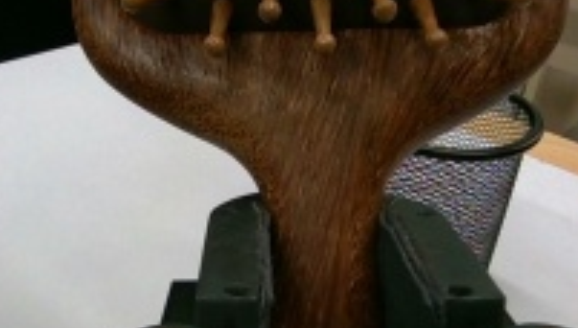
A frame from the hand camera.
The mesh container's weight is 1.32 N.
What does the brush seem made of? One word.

Wood

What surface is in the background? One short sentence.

There is a plain white surface, like a tabletop, in the background.

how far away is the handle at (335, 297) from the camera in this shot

The estimated depth of the handle at (335, 297) from the camera is 91 mm.

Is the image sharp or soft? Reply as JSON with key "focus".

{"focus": "soft"}

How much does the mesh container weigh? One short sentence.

The mesh container weighs 1.32 N.

